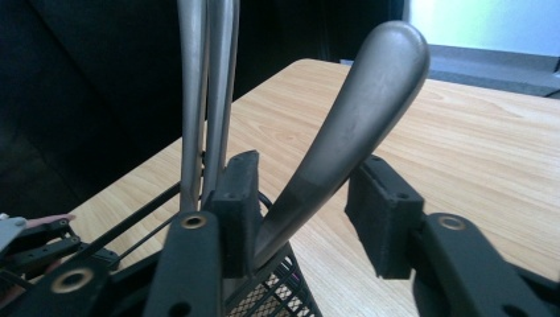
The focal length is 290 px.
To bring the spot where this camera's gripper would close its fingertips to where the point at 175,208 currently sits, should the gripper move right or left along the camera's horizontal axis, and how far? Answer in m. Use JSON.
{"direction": "left", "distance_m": 0.138}

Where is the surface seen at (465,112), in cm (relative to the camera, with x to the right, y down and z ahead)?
(22.5, -5.4, 34.4)

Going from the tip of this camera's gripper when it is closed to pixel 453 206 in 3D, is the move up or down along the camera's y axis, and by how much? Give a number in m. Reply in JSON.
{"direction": "down", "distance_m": 0.037}

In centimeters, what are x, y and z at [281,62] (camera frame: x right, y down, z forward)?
(1.3, -48.7, 146.8)

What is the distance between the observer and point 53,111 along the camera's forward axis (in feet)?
2.984

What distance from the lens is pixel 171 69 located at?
1103 millimetres

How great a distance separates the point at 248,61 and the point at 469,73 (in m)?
1.114

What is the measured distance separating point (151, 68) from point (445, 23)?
1.501 m

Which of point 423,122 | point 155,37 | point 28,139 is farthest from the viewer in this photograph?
point 155,37

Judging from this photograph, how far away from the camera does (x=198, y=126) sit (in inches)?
5.66

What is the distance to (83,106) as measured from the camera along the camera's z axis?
95.9cm

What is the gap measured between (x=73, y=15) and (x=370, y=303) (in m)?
1.088

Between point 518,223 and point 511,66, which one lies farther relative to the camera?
point 511,66

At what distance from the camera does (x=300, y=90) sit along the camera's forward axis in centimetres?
49.0

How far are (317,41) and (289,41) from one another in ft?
0.492

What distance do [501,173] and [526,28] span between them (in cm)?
149.5

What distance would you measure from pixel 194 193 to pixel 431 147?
271 mm

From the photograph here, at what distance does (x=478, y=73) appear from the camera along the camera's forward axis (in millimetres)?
1435

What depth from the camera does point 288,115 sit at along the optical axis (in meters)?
0.440

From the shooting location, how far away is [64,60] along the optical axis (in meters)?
0.882

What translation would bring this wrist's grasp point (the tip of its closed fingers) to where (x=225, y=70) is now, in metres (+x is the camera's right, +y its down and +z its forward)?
(-0.031, -0.043, 0.007)

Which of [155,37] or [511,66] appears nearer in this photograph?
[155,37]

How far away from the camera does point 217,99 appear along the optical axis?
12.4cm

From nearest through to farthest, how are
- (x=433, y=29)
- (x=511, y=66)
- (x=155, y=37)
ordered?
(x=155, y=37) < (x=511, y=66) < (x=433, y=29)

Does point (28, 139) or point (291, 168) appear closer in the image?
point (291, 168)

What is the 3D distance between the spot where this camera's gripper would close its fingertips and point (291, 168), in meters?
0.238

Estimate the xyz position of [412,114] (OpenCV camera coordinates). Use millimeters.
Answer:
(171, -56, 367)
